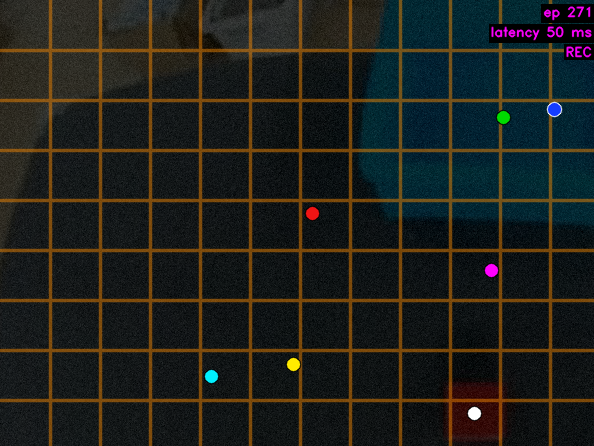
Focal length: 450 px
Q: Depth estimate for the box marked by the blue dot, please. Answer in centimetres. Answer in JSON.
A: {"answer_cm": 27.9}
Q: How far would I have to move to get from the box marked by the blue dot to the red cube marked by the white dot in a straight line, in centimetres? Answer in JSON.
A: {"answer_cm": 22.2}
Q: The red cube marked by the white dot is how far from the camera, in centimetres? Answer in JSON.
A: {"answer_cm": 19.9}
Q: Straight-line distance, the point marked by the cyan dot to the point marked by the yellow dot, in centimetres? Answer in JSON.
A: {"answer_cm": 5.9}
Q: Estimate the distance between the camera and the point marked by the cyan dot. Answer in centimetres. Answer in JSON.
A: {"answer_cm": 28.0}
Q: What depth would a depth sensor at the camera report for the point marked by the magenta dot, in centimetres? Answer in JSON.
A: {"answer_cm": 25.0}
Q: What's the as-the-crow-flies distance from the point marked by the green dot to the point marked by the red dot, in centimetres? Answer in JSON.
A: {"answer_cm": 14.8}
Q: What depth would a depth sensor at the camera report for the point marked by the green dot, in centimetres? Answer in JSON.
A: {"answer_cm": 28.8}
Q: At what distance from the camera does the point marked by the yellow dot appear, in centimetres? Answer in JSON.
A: {"answer_cm": 26.6}
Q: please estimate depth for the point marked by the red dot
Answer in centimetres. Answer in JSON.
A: {"answer_cm": 30.1}
